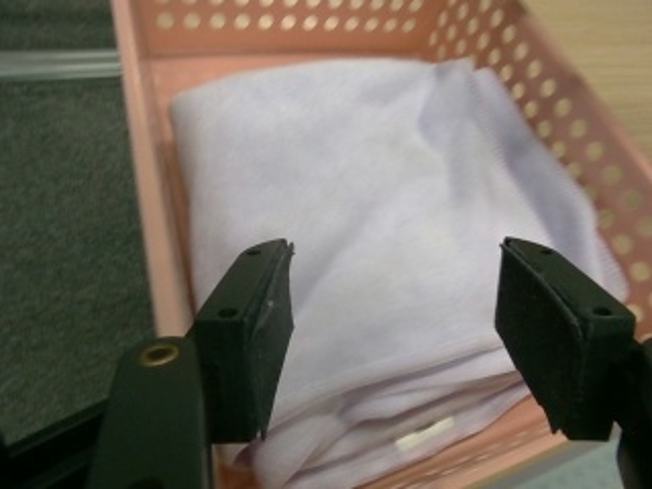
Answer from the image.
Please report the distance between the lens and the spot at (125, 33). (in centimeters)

16.8cm.

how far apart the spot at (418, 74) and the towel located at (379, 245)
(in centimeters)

My estimate is 11.8cm.

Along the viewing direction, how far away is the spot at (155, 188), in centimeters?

I'd estimate 13.8cm.

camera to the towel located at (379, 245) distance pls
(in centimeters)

18.7cm from the camera.

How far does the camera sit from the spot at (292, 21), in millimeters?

Close to 289mm.

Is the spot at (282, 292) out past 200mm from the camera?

no

